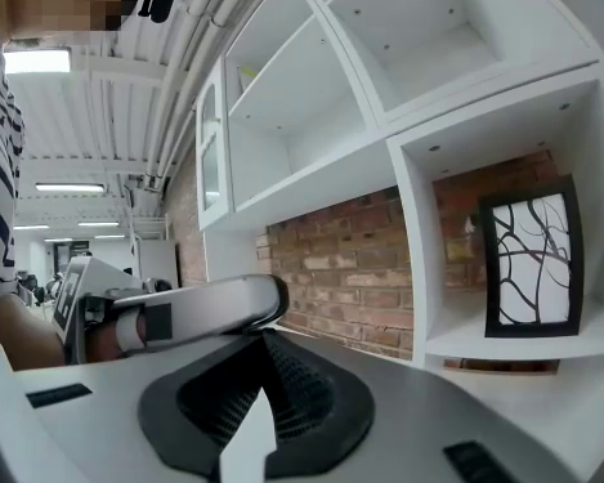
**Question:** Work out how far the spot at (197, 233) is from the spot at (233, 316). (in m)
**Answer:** about 1.833 metres

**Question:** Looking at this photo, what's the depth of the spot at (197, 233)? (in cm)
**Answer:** about 165.3 centimetres

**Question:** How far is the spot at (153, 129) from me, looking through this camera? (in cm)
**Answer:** about 142.7 centimetres

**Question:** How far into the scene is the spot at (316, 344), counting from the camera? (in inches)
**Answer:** about 3.7 inches

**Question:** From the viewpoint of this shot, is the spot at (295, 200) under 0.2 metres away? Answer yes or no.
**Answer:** no

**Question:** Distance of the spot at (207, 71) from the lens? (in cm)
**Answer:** about 104.8 centimetres

